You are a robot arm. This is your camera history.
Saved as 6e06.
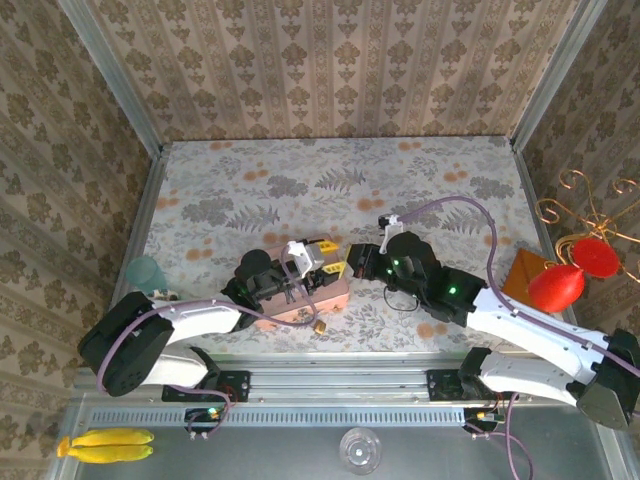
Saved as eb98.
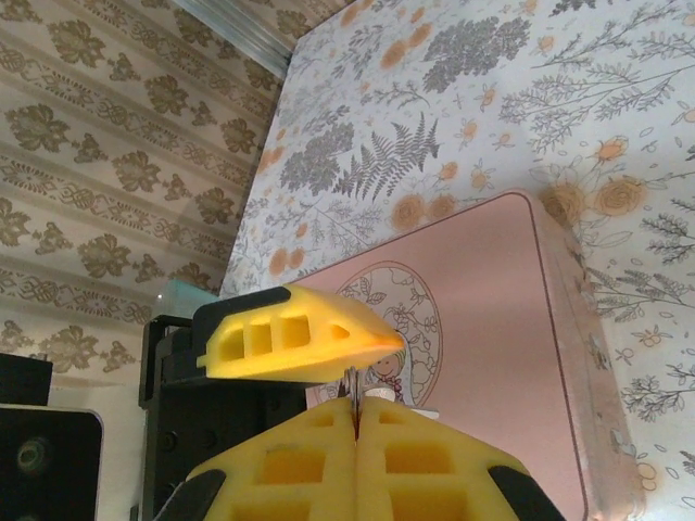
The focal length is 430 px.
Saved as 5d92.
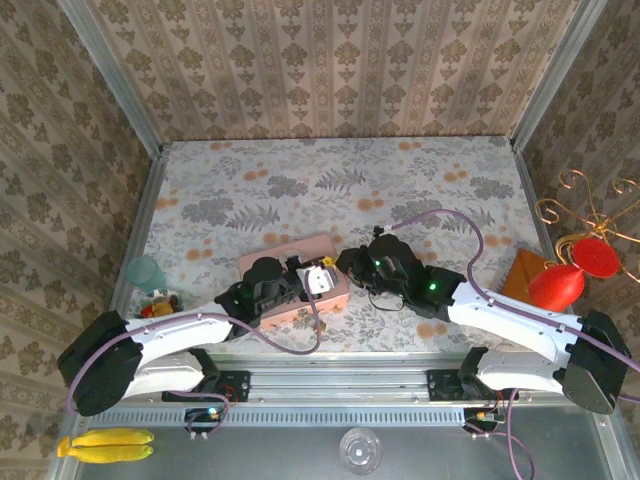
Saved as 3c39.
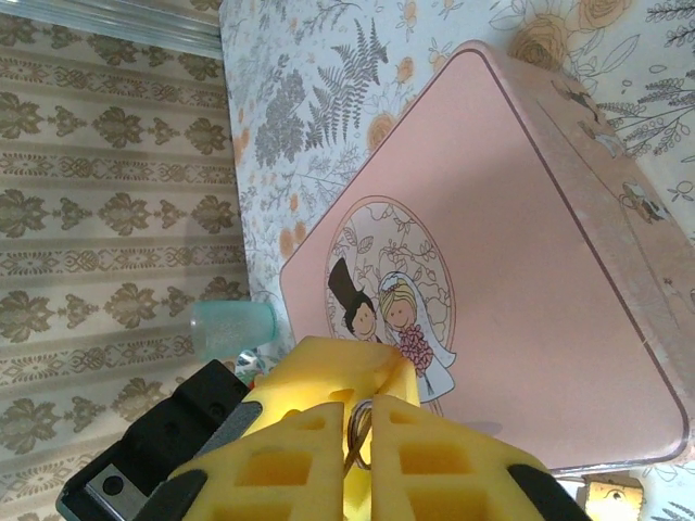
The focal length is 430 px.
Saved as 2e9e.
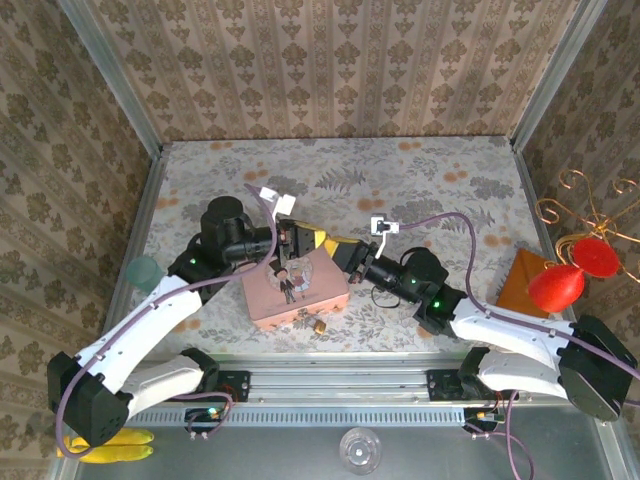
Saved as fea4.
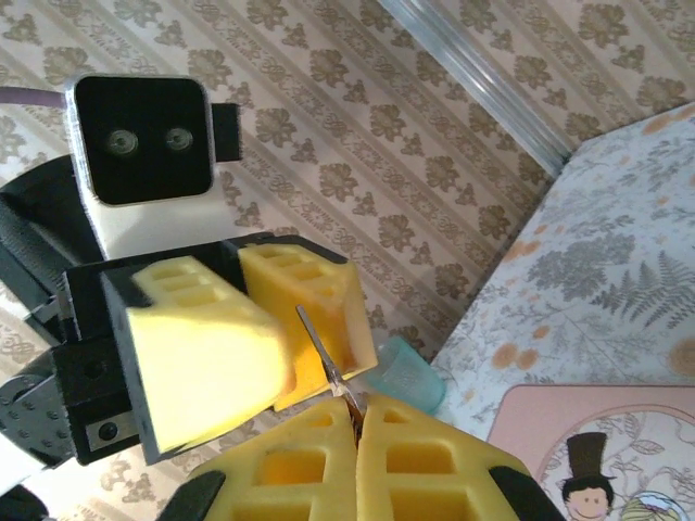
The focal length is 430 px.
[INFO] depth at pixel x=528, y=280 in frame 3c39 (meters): 0.17
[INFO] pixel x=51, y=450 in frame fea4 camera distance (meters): 0.23
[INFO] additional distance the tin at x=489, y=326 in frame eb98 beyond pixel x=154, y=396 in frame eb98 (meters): 0.08
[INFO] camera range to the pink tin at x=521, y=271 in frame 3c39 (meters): 0.17
